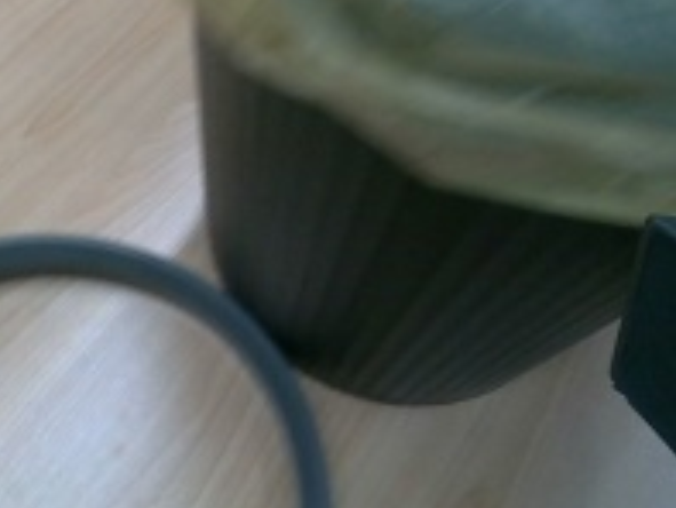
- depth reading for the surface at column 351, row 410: 35.2 centimetres
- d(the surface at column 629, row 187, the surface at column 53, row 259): 27.1 centimetres
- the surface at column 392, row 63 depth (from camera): 15.1 centimetres
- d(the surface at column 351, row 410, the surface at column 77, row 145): 20.2 centimetres
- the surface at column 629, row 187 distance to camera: 16.5 centimetres
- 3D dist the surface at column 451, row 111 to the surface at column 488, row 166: 1.8 centimetres
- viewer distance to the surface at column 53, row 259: 34.8 centimetres
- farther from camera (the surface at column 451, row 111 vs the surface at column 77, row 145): the surface at column 77, row 145
